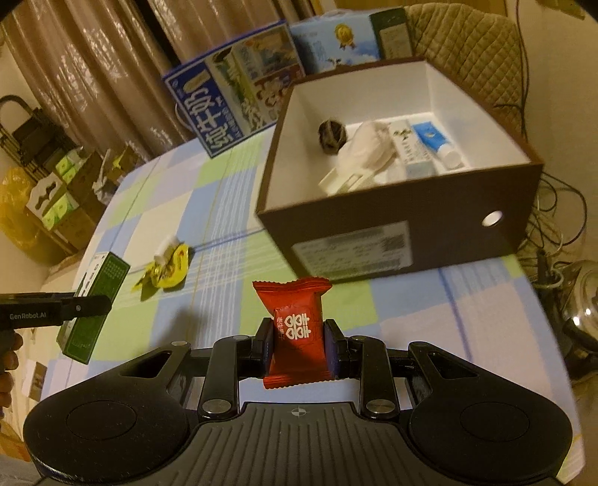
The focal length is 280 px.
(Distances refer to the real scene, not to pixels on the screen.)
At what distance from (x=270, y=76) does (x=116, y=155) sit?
1.097 m

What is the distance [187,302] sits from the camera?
0.357 metres

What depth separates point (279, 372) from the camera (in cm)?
12.7

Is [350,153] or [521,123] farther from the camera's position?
[521,123]

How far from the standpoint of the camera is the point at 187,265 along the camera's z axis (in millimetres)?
403

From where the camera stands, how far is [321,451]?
4.5 centimetres

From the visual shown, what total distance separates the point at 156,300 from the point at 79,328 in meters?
0.189

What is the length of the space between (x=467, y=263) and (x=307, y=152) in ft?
0.949

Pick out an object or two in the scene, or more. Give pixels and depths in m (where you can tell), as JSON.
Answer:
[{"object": "open brown cardboard box", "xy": [407, 209], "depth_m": 0.206}, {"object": "red candy packet", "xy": [295, 325], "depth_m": 0.135}, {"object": "spray box", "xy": [94, 336], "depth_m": 0.208}, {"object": "metal pot", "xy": [583, 310]}]

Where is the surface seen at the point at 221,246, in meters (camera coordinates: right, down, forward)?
(-0.111, -0.019, 0.403)

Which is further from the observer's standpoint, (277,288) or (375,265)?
(375,265)

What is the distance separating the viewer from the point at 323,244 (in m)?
0.245

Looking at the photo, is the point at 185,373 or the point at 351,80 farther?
the point at 351,80

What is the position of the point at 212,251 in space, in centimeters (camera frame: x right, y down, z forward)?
(-12.5, -1.1, 40.2)

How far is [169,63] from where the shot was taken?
117.8 cm

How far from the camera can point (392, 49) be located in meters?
0.398

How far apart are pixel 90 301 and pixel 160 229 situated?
0.317m

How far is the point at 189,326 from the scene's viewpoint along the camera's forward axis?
330mm
